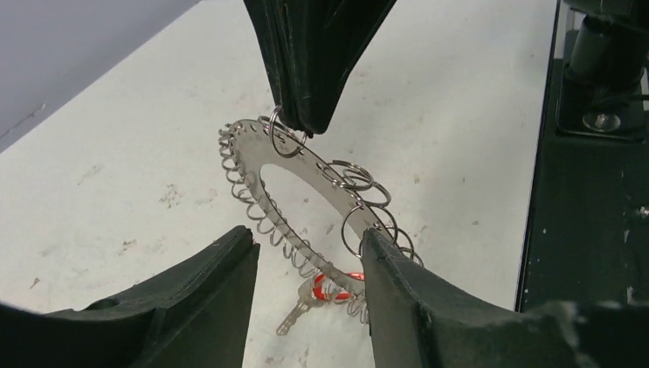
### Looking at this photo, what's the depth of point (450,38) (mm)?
534 millimeters or so.

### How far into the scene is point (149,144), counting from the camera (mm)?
Looks like 495 millimeters.

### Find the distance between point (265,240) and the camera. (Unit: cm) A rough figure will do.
35 centimeters or so.

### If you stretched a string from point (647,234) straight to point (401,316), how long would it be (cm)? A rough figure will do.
About 31 centimeters apart.

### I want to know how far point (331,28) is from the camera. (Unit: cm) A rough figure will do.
Point (331,28) sits about 14 centimeters away.

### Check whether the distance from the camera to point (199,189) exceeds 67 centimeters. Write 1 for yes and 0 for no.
0

